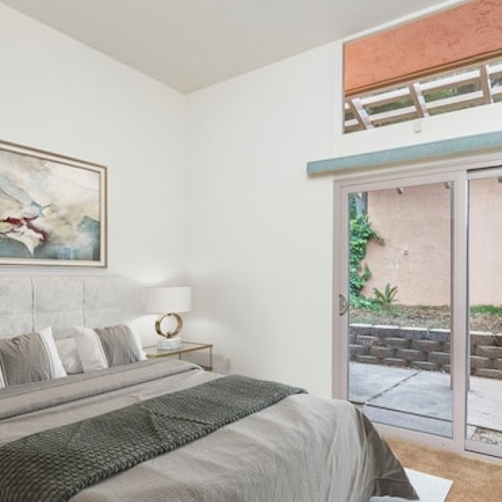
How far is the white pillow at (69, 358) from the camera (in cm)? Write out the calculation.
Edge pixels: (64, 338), (74, 374)
Physical size ≈ 25.3 cm
Size in pixels = √((74 - 64)² + (374 - 338)²) = 37 px
Focal length ≈ 430 px
Distance = focal length × physical size / size in pixels = 430 × 25.3 / 37 = 294.0 cm
